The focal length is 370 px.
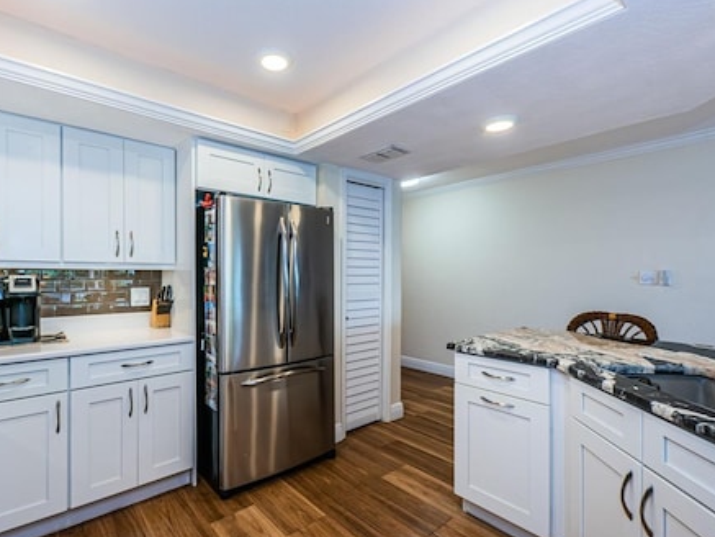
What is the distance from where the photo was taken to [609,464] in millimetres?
1432

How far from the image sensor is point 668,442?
1.19 meters

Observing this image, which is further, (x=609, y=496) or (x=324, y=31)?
(x=324, y=31)

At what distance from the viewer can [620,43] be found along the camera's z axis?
1558 millimetres

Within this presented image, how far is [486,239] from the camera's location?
15.1 ft

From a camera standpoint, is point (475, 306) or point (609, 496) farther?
point (475, 306)

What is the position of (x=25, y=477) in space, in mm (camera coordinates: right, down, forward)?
(-1607, 1008, 1622)

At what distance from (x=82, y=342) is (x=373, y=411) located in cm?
236

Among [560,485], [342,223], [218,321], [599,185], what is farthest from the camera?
[599,185]

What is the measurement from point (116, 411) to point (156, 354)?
1.18 ft

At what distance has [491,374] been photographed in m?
1.93

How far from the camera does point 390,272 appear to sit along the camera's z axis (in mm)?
3457

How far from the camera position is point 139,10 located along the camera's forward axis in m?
1.71

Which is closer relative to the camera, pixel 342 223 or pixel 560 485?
pixel 560 485

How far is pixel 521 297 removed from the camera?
4.27m

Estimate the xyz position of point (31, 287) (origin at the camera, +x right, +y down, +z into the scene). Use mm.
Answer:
(-1785, 105, 1896)

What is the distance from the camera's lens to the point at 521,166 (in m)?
4.15

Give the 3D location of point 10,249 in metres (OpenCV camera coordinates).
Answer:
(-1.87, -0.10, 1.87)

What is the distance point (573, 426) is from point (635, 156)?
2933 millimetres

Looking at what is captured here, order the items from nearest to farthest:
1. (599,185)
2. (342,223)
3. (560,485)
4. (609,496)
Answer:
(609,496)
(560,485)
(342,223)
(599,185)

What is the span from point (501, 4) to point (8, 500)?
3146 mm

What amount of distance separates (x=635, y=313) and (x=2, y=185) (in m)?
4.72

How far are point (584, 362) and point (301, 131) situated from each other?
88.3 inches
